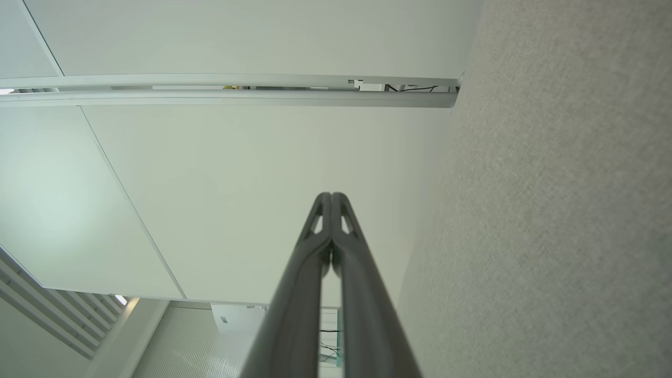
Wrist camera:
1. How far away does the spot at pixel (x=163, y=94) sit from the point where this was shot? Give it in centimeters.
64.1cm
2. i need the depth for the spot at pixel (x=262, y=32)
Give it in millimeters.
563mm
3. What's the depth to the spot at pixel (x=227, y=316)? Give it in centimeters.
152.6cm
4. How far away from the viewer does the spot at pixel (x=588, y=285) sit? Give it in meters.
0.137m
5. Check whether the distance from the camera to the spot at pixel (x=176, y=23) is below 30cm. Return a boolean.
false
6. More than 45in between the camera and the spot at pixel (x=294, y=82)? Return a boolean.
false
